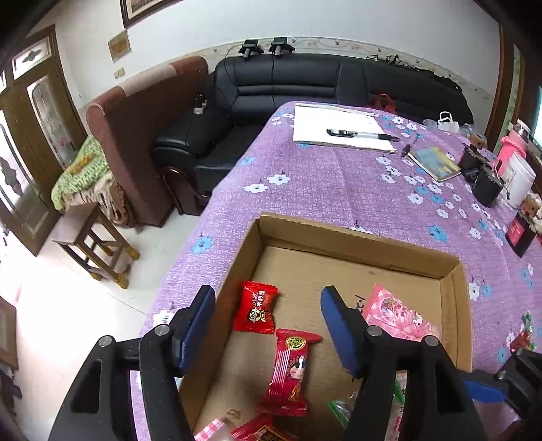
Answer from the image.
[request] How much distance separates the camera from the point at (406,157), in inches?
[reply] About 11.6 in
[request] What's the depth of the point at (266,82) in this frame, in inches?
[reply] About 40.5 in
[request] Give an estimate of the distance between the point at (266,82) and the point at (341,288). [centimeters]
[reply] About 130.3 cm
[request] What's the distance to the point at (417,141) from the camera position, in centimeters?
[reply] About 31.9 cm
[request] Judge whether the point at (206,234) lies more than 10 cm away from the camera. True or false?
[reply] True
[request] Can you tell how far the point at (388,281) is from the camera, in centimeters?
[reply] About 16.5 cm
